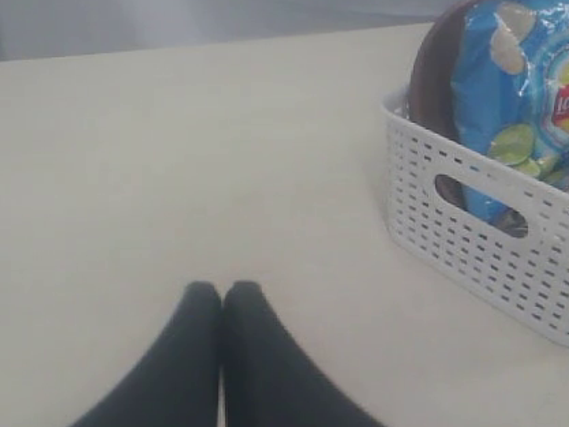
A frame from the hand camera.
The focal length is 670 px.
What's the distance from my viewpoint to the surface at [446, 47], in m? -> 0.370
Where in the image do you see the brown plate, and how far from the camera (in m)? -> [441, 59], 0.372 meters
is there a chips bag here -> Yes.
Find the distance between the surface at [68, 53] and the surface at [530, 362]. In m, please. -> 0.635
